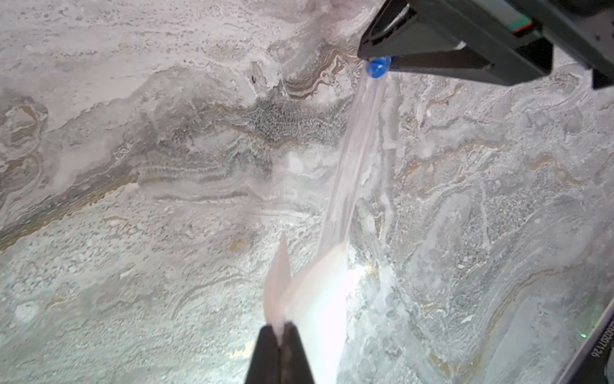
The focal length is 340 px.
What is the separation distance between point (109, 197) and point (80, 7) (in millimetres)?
112

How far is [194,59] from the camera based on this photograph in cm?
21.3

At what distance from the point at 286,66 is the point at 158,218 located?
0.430 feet

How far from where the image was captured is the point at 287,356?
8.5cm

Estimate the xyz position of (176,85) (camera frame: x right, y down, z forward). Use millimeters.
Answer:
(-86, -65, 209)

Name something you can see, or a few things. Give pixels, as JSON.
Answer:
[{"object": "clear test tube", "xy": [354, 151]}]

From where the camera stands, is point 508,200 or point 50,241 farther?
point 508,200

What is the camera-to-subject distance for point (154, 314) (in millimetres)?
208

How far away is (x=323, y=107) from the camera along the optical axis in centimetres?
24.8

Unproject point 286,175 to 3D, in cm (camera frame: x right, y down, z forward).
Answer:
(-1.5, -1.2, 23.8)

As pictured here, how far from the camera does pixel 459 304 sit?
0.292 metres

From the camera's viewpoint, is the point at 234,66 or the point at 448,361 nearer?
the point at 234,66

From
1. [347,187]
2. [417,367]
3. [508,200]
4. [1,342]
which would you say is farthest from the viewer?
[508,200]

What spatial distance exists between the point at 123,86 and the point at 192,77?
0.142 feet

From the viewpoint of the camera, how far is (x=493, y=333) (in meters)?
0.304

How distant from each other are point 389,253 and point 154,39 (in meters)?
0.220

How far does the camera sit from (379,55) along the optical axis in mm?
179

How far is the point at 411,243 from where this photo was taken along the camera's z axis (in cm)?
27.6
